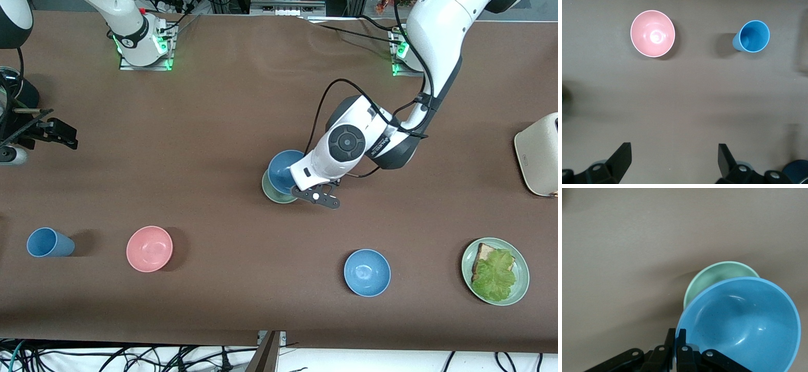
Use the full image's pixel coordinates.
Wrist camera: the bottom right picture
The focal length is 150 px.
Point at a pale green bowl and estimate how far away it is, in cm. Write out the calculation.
Pixel: (716, 276)
Edges: (685, 292), (748, 265)
Apparent span = sqrt((748 - 685)**2 + (292 - 265)**2) = 69 px
Real span ~ 10.6 cm
Distance = focal length * real span / apparent span = 150 * 10.6 / 69 = 23.0 cm
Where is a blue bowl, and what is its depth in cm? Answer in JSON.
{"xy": [742, 322], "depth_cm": 18.7}
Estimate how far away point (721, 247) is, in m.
0.270
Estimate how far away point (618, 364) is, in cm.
9.7
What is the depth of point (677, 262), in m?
0.265
